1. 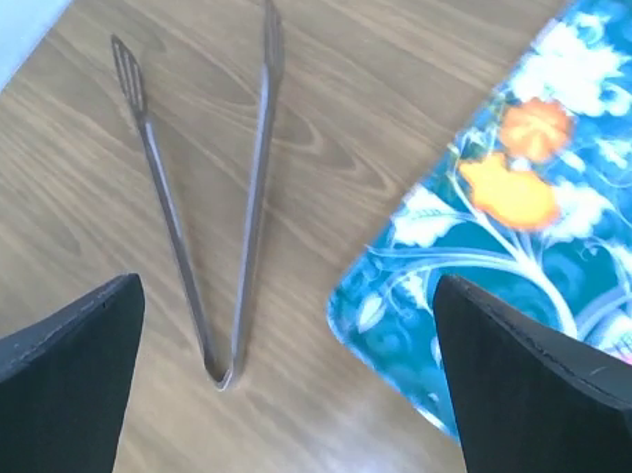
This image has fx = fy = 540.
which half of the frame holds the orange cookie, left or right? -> right
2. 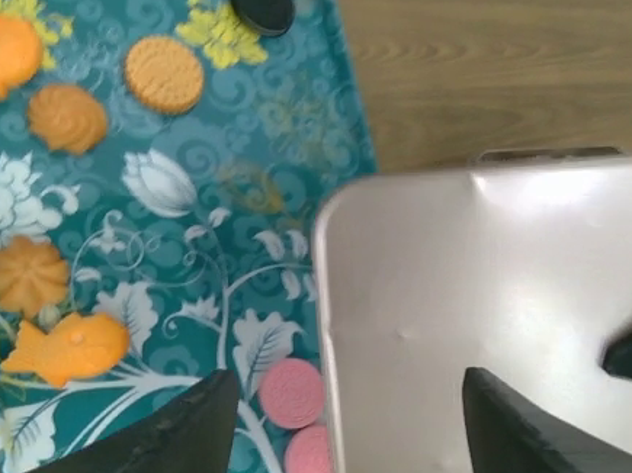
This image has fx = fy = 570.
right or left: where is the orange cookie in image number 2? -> left
